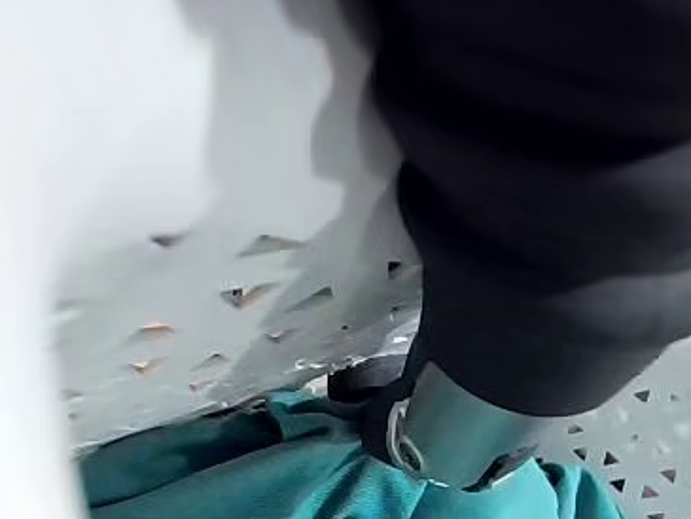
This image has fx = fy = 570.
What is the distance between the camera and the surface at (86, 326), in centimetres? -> Roughly 7.3 centimetres.
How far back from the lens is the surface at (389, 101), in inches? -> Estimated at 2.7 inches.
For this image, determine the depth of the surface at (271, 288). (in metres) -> It's 0.091 metres away.
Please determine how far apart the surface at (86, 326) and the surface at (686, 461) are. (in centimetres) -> It comes to 21.2 centimetres.
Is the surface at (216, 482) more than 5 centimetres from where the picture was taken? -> Yes.
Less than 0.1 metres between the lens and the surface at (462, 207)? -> Yes.
